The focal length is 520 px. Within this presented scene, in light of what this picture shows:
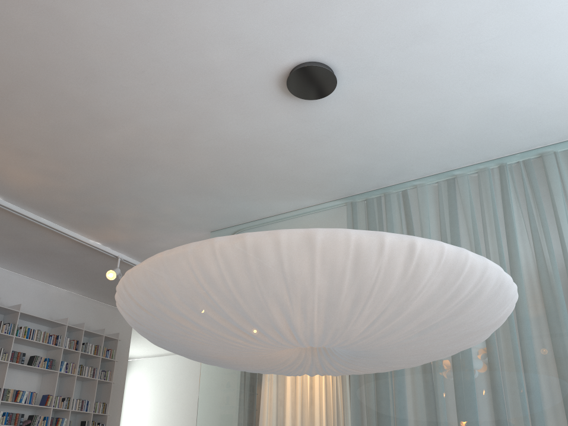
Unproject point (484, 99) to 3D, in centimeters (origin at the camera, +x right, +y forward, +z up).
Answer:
(100, 267, 57)

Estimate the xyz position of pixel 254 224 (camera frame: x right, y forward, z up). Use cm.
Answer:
(-22, 390, -9)

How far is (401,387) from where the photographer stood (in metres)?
2.86

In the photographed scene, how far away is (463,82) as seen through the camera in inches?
101

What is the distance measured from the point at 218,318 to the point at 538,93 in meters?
2.01

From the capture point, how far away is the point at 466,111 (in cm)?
276

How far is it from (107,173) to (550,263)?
2.64 metres

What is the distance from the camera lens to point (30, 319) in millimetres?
4900

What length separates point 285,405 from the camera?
317cm

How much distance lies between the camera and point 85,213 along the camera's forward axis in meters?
3.84

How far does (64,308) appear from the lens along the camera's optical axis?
535 cm

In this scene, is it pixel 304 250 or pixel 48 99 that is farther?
pixel 48 99

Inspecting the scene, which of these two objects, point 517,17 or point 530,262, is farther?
point 530,262

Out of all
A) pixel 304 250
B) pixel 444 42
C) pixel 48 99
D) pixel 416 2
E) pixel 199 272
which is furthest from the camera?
pixel 48 99

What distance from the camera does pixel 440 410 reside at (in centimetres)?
271

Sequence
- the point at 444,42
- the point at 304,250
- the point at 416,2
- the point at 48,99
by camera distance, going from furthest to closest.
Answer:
the point at 48,99 > the point at 444,42 > the point at 416,2 > the point at 304,250

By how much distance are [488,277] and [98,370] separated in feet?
15.5

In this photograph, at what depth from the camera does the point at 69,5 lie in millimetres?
2189

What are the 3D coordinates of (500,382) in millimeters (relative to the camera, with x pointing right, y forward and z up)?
(1104, 2625, -862)

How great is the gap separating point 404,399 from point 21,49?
2.58 meters

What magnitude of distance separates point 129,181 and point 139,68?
1084 mm

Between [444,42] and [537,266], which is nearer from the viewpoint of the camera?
[444,42]

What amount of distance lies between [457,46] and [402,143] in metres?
0.74
